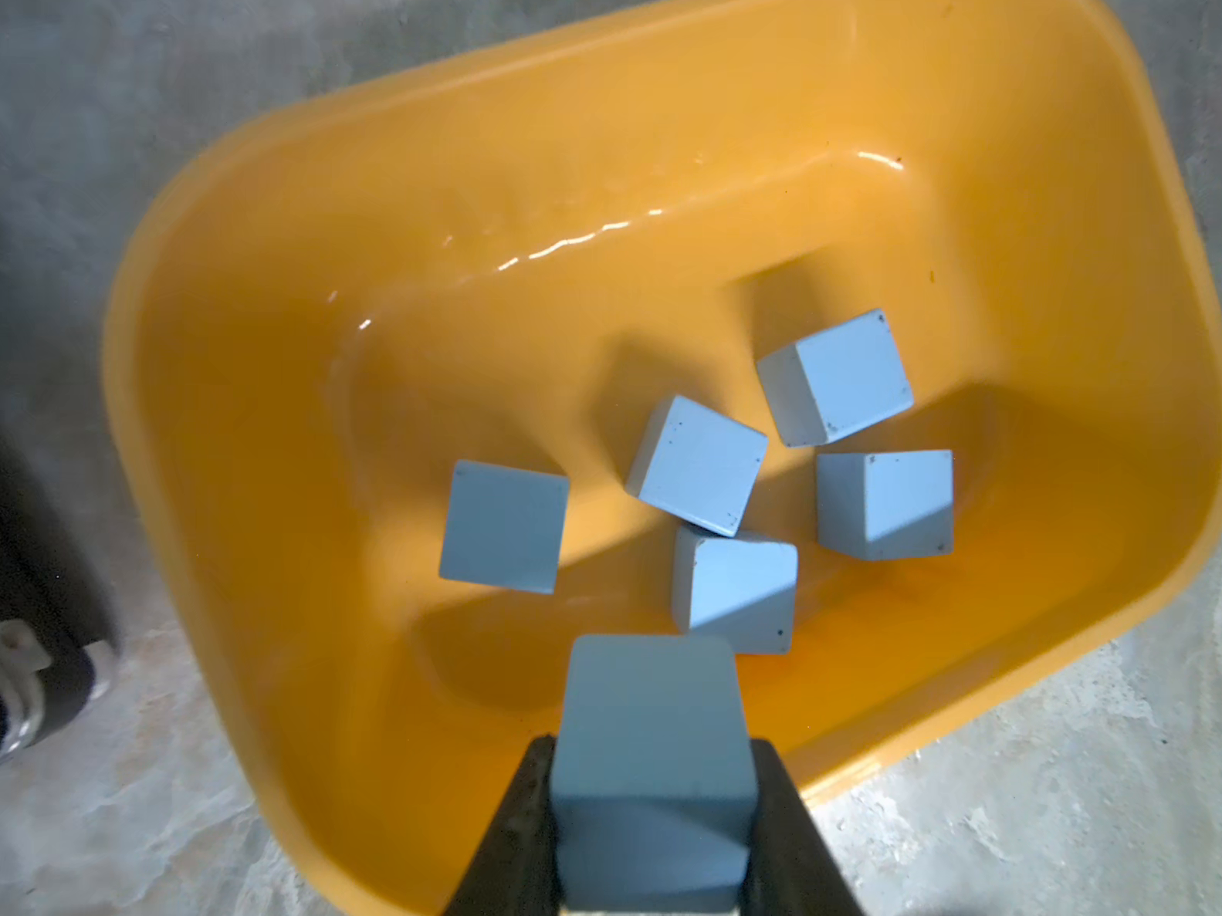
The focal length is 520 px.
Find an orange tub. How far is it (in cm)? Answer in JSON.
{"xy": [234, 311], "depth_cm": 11.8}
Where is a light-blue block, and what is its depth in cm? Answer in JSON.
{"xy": [650, 695], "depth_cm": 9.3}
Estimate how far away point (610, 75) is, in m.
0.120
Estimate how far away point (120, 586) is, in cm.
15.4
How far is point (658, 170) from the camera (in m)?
0.159
